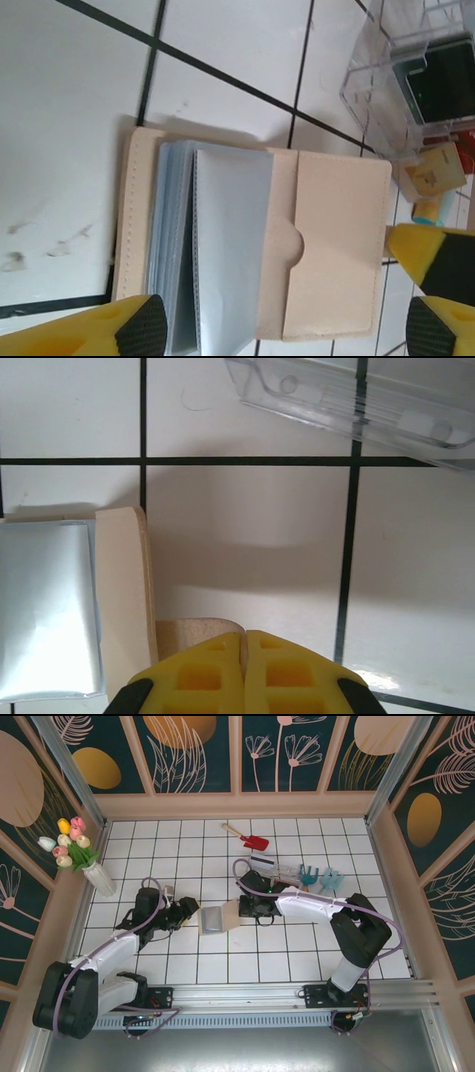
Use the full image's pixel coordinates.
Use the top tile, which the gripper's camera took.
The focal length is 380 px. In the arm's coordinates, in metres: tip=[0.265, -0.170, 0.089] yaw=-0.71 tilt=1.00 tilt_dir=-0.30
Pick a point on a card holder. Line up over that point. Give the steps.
Card holder: pixel (336, 239)
Spot straight below the gripper: (107, 251)
Gap right in the image ≈ 0.114 m
Gap up in the image ≈ -0.018 m (measured parallel to the ground, though from here the point appears above the landing spot)
Image right, in the arm's axes = (cos(yaw), sin(yaw)) = (cos(-0.71), sin(-0.71)) = (0.758, -0.652)
Image up, in the arm's axes = (-sin(yaw), cos(yaw)) = (0.652, 0.758)
Move = gap right * image right + gap up * image up = 0.114 * (0.758, -0.652) + (-0.018) * (0.652, 0.758) = (0.075, -0.088) m
New position = tip + move = (0.265, -0.170) + (0.075, -0.088) = (0.340, -0.258) m
Length of the move = sqrt(0.075^2 + (-0.088)^2) = 0.116 m
Lined up to begin with (within 0.02 m)? 0.116 >= 0.02, so no
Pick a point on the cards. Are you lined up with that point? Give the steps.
Cards: pixel (446, 86)
Spot straight below the gripper: (107, 251)
Gap right in the image ≈ 0.236 m
Gap up in the image ≈ 0.076 m
Image right, in the arm's axes = (cos(yaw), sin(yaw)) = (cos(-0.71), sin(-0.71)) = (0.758, -0.652)
Image up, in the arm's axes = (-sin(yaw), cos(yaw)) = (0.652, 0.758)
Move = gap right * image right + gap up * image up = 0.236 * (0.758, -0.652) + 0.076 * (0.652, 0.758) = (0.228, -0.096) m
New position = tip + move = (0.265, -0.170) + (0.228, -0.096) = (0.493, -0.266) m
Length of the move = sqrt(0.228^2 + (-0.096)^2) = 0.247 m
Lined up (within 0.02 m)? 0.247 >= 0.02, so no
